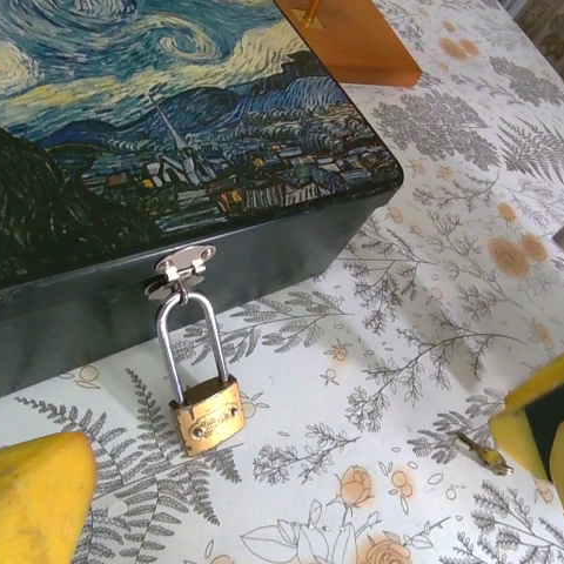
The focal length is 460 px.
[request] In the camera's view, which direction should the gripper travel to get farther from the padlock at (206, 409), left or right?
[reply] right
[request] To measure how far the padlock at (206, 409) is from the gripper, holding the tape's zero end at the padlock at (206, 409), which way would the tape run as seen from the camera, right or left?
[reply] right
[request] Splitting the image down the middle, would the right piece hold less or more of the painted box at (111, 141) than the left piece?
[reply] less
